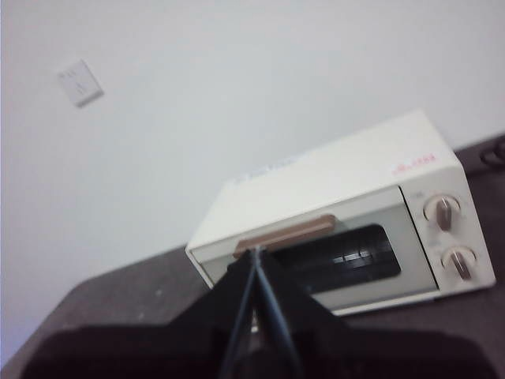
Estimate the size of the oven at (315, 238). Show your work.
Physical size ≈ 35.9 cm
Edges: (200, 272), (470, 193)
Size in the image = √((470 − 200)² + (272 − 193)²) = 281 px
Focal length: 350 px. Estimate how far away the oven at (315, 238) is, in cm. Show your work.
Depth = focal length × physical size ÷ size in the image = 350 × 35.9 ÷ 281 = 44.7 cm
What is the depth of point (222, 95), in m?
0.799
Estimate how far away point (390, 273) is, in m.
0.455
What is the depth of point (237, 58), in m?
0.757
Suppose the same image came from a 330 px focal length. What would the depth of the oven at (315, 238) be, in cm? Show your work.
Depth = focal length × physical size ÷ size in the image = 330 × 35.9 ÷ 281 = 42.2 cm
